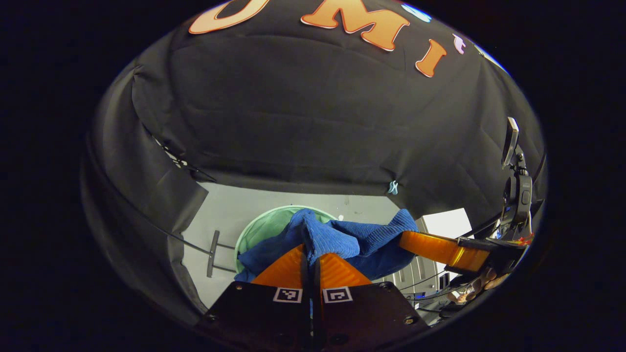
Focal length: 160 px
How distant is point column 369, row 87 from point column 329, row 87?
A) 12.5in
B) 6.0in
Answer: B
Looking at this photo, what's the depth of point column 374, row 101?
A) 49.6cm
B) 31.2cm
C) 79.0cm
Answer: A
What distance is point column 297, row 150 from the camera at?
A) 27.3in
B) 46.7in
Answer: A
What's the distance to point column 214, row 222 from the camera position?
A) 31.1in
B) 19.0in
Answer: A
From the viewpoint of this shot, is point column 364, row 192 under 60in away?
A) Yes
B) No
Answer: A
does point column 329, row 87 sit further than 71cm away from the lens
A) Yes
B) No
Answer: B
